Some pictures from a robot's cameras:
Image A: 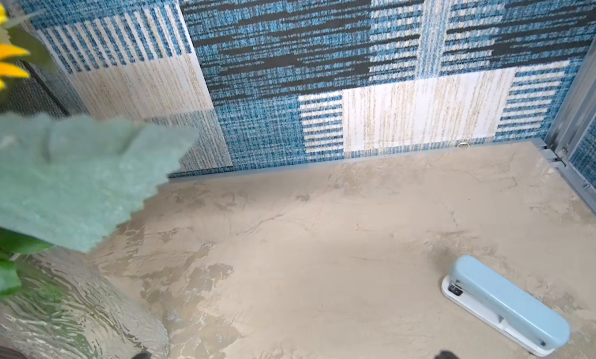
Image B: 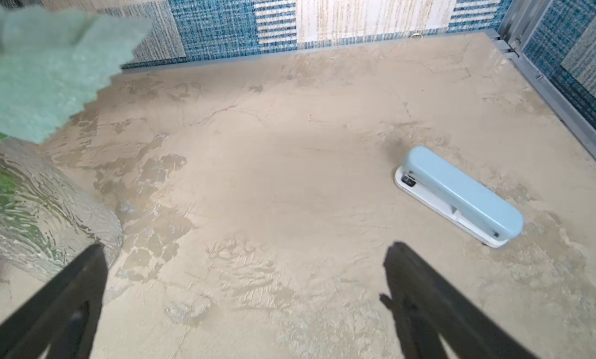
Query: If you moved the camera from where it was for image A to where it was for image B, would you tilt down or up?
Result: Down
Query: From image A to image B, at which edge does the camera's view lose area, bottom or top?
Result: Top
